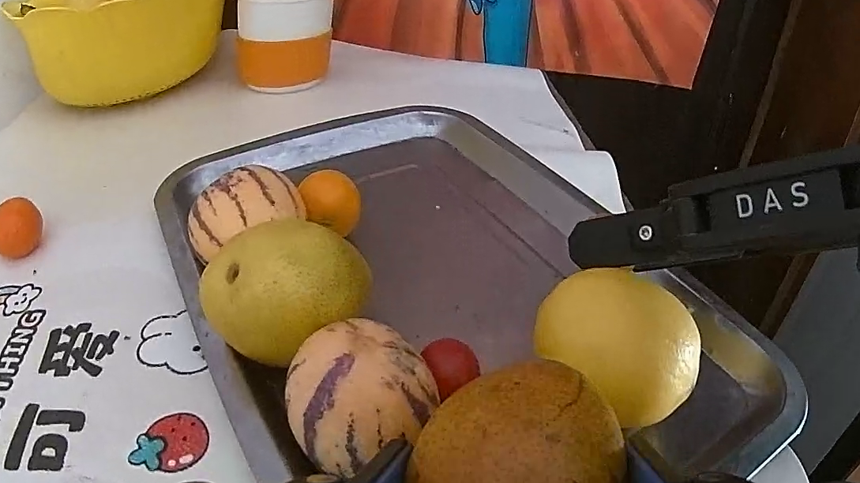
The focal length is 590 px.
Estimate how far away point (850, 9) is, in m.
0.664
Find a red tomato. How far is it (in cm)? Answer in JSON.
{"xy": [452, 365], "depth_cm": 20.2}
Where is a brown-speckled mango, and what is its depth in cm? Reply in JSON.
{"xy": [517, 478], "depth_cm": 11.5}
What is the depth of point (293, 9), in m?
0.371
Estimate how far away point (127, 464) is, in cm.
16.4
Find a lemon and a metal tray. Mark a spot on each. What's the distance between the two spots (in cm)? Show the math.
Lemon: pixel (620, 348), depth: about 18.5 cm
Metal tray: pixel (482, 135), depth: about 34.8 cm
Offset in the image plane: about 13.1 cm
Depth offset = 34.8 - 18.5 = 16.3 cm
Straight-line distance = sqrt(offset in the image plane^2 + depth offset^2) = sqrt(13.1^2 + 16.3^2) = 20.9 cm
